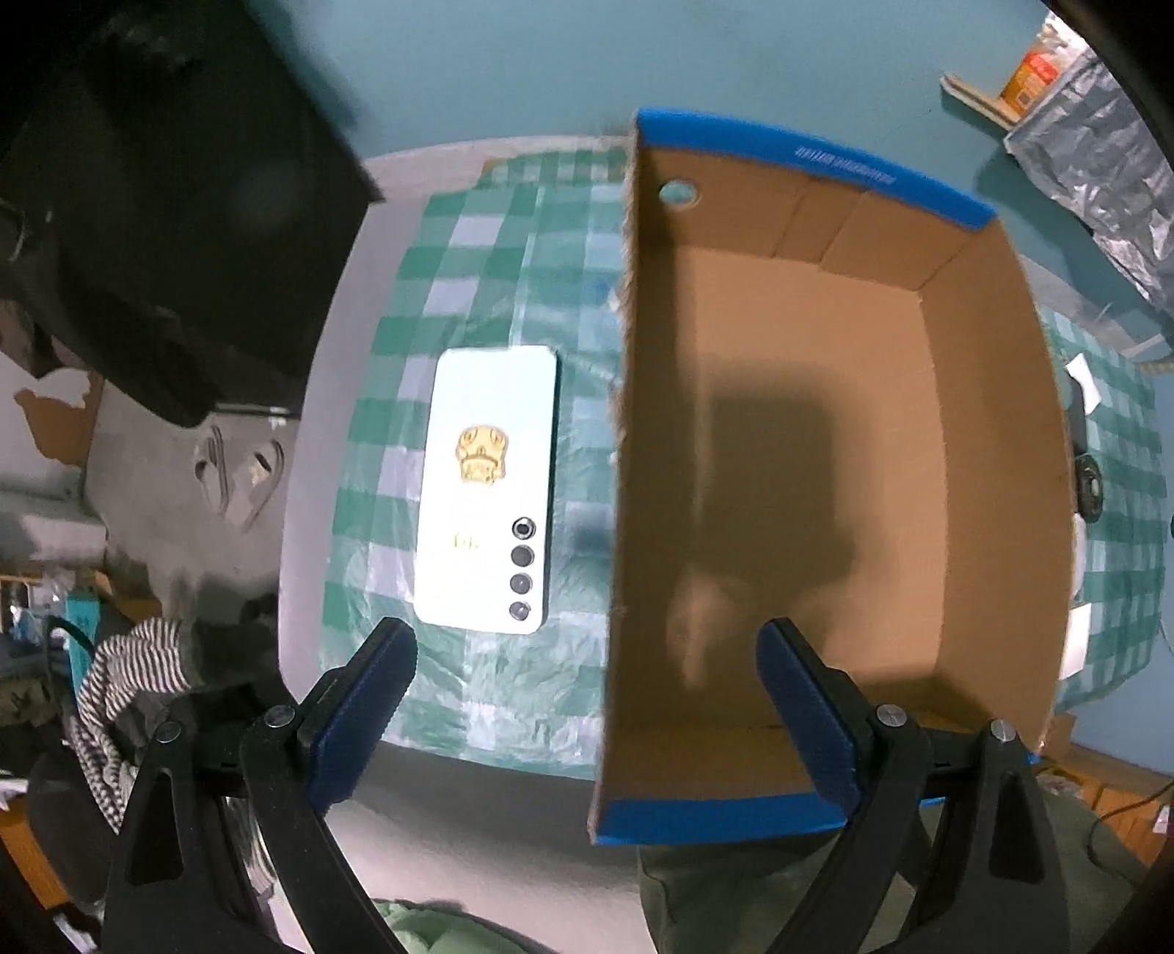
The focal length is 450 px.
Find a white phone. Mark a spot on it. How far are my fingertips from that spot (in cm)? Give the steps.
Where the fingertips would meet: pixel (582, 610), depth ~ 13.1 cm
White phone: pixel (488, 477), depth ~ 24.9 cm
Ahead = object depth - fingertip depth = 24.9 - 13.1 = 11.8 cm
Right of the fingertips ~ -5.3 cm
Down from the fingertips ~ -4.4 cm
Distance = sqrt(ahead**2 + right**2 + down**2) = sqrt(11.8**2 + (-5.3)**2 + (-4.4)**2) = 13.7 cm
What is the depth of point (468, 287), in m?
0.27
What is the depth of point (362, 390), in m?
0.27
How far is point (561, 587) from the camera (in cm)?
24.2
